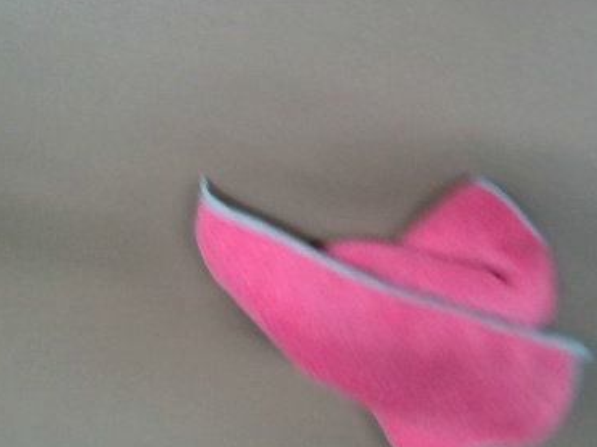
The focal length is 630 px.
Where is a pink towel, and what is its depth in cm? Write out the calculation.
Location: (417, 325)
Edge pixels: (309, 375), (497, 188)
Apparent span = √((497 − 309)² + (375 − 188)²) = 265 px
Physical span ≈ 13.4 cm
Depth = focal length × physical span ÷ apparent span = 630 × 13.4 ÷ 265 = 31.9 cm
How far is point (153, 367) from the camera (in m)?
0.35
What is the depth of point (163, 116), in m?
0.31
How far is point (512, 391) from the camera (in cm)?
32.0
